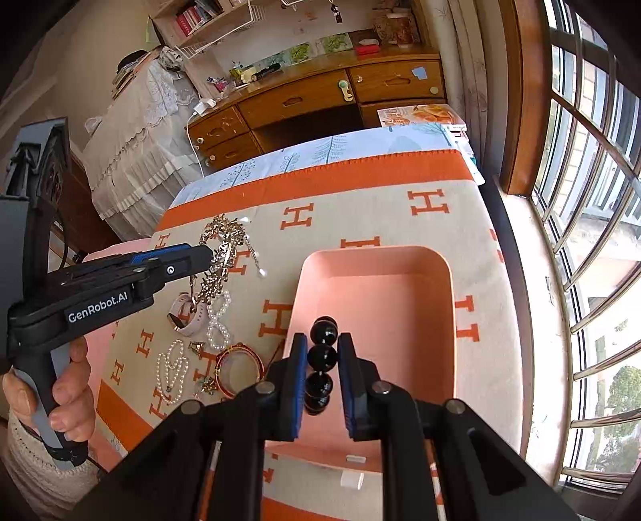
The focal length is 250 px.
the spot at (x=379, y=427) camera depth = 66 mm
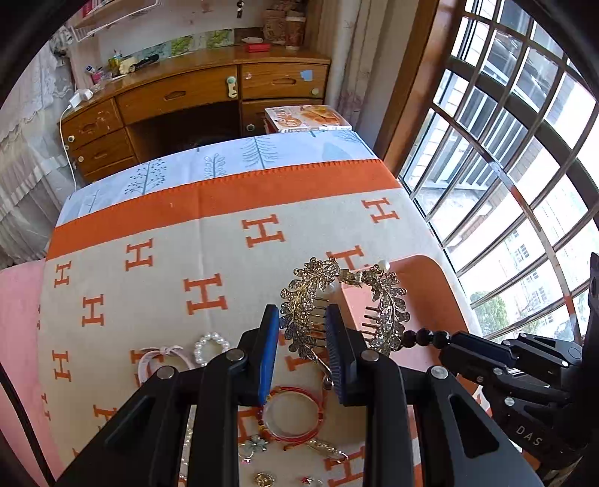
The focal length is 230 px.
the spot at (x=204, y=323) camera depth = 224 mm
